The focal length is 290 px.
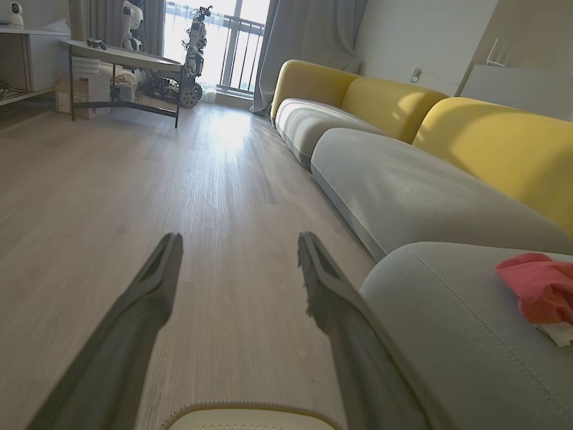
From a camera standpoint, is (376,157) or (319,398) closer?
(319,398)

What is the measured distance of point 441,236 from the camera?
0.895 m

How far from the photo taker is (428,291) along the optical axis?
0.556 metres

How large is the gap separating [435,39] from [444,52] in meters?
0.185

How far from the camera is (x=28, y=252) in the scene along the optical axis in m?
0.729

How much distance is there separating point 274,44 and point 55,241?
3.268m

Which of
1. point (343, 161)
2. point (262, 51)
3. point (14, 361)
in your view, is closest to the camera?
point (14, 361)

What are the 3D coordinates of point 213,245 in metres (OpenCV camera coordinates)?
(-0.253, 0.107, 1.000)

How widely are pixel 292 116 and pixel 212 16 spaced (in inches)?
77.01

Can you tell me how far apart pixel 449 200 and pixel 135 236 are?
999 mm

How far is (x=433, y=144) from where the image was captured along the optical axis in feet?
5.605

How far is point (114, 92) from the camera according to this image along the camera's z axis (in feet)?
7.162

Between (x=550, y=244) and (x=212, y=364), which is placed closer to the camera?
(x=212, y=364)

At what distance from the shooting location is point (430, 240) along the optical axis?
91.4 cm

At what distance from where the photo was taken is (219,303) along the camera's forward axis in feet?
2.556

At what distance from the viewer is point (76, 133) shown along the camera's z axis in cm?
156.4

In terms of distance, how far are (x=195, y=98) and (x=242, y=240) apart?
256.3 cm

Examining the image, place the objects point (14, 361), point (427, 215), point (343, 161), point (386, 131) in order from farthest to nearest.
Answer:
point (386, 131) > point (343, 161) > point (427, 215) > point (14, 361)

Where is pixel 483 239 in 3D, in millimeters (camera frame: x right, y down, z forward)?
(546, 67, 883)

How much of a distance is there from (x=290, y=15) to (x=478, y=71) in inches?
87.59

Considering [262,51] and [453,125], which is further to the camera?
[262,51]

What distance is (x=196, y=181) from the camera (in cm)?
141.4

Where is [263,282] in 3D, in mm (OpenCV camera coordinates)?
(-73, 208, 906)
